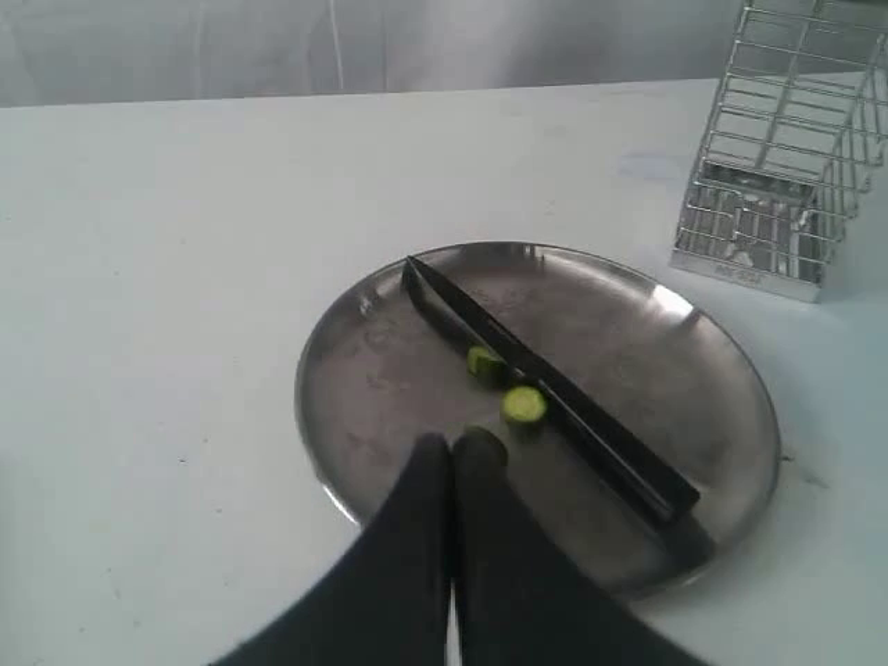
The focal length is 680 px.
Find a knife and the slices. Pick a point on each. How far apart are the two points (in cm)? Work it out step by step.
Knife: pixel (555, 396), depth ≈ 36.8 cm
Slices: pixel (525, 407), depth ≈ 36.7 cm
Gap across the image ≈ 1.8 cm
Depth gap = 36.8 − 36.7 = 0.1 cm
Straight-line distance = √(gap across the image² + depth gap²) = √(1.8² + 0.1²) = 1.8 cm
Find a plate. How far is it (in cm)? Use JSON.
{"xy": [625, 333], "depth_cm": 42.9}
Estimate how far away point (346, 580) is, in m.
0.07
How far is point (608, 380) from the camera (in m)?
0.40
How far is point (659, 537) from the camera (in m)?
0.32
